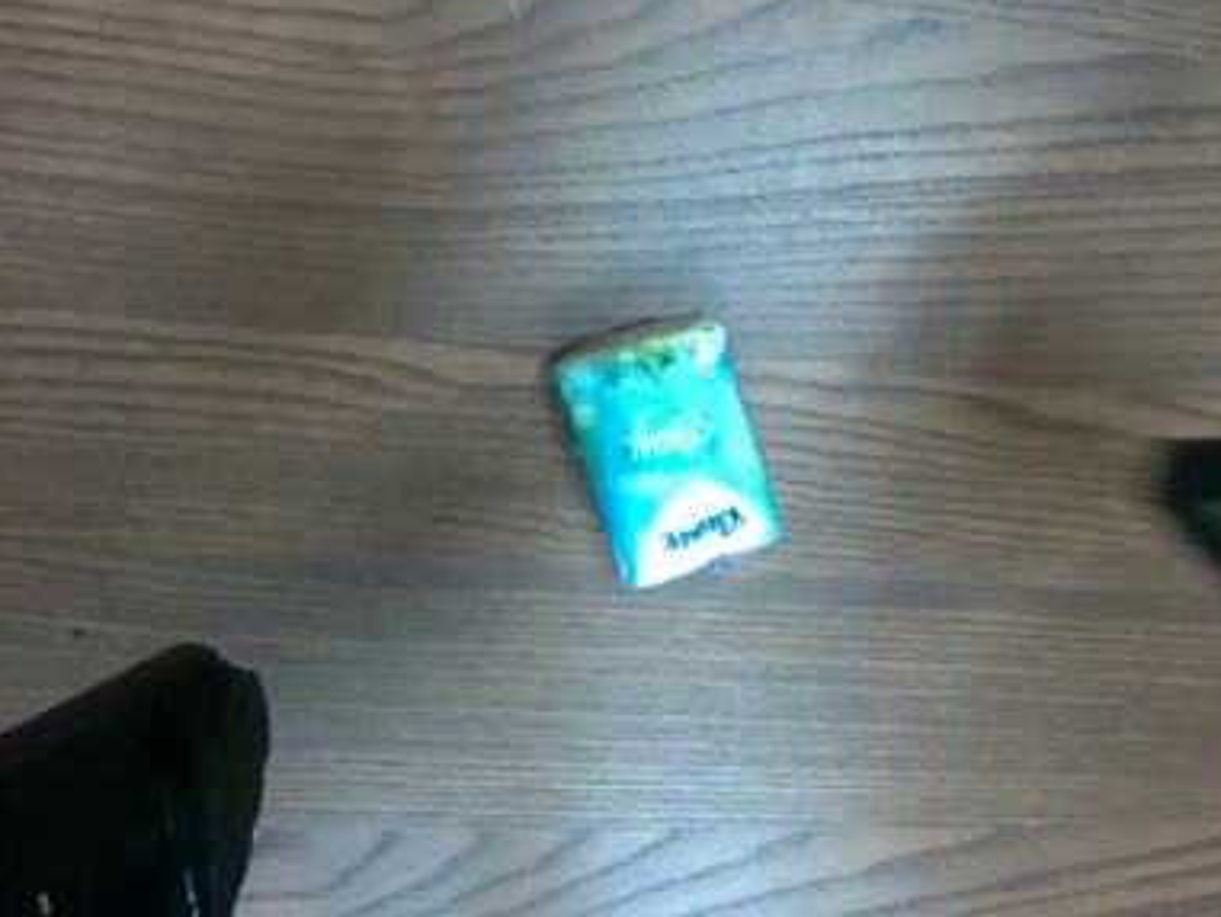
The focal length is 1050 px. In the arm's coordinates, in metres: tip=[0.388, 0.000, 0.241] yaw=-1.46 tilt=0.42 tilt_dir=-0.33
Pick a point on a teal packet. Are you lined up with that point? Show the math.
Teal packet: at (645, 376)
Going straight down, the gripper lands at: (604, 403)
Gap right in the image ≈ 0.012 m
Gap up in the image ≈ 0.009 m
Image right, in the arm's axes = (cos(yaw), sin(yaw)) = (cos(-1.46), sin(-1.46)) = (0.111, -0.994)
Image up, in the arm's axes = (-sin(yaw), cos(yaw)) = (0.994, 0.111)
Move = gap right × image right + gap up × image up = 0.012 × (0.111, -0.994) + 0.009 × (0.994, 0.111) = (0.010, -0.011) m
Target = tip + move = (0.388, 0.000) + (0.010, -0.011) = (0.398, -0.011) m
Distance to move = √(0.010² + (-0.011)²) = 0.015 m
Lined up (within 0.02 m)? 0.015 < 0.02, so yes
